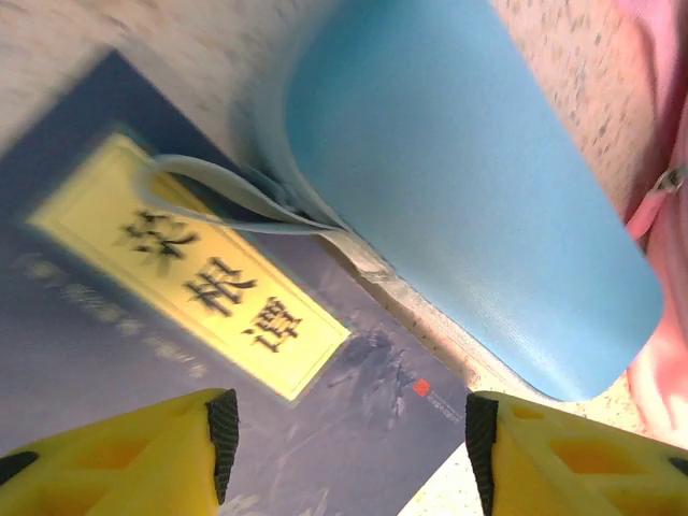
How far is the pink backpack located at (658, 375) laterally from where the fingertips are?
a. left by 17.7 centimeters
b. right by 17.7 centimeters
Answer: b. right by 17.7 centimeters
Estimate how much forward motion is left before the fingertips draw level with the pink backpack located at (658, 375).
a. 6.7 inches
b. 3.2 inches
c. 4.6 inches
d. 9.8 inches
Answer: c. 4.6 inches
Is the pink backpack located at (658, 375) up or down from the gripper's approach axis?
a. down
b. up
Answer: a. down
